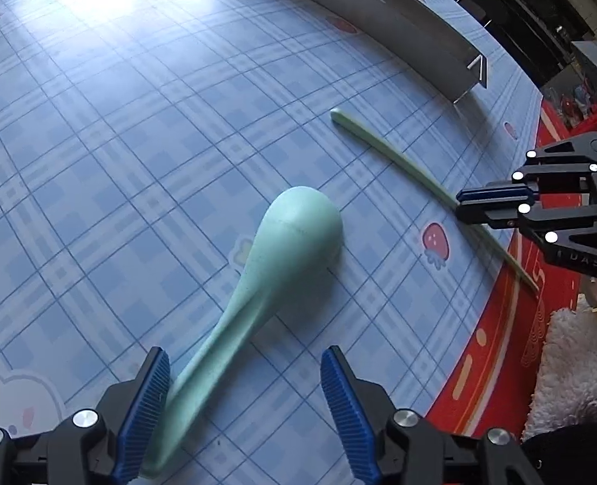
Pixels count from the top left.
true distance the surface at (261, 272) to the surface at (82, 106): 13.1 centimetres
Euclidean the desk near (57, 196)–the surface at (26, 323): 5.9 centimetres
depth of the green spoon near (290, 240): 13.7 centimetres
